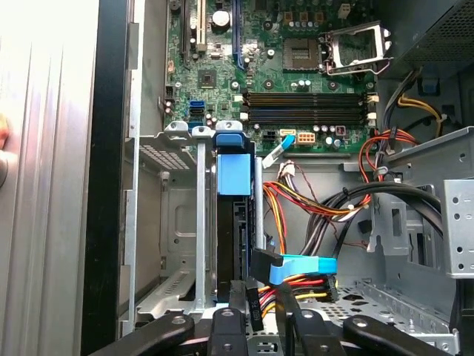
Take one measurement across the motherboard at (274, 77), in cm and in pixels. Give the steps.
Real span ≈ 24.2 cm
Edge pixels: (167, 77), (374, 77)
Span in pixels = 374 - 167 = 207 px
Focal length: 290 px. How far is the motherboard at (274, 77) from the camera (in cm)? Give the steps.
Depth = focal length * real span / span in pixels = 290 * 24.2 / 207 = 33.9 cm
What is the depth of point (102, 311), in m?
0.16
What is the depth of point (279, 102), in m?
0.33
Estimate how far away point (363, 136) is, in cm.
33.4
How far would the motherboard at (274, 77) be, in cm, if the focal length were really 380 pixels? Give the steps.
Depth = focal length * real span / span in pixels = 380 * 24.2 / 207 = 44.4 cm
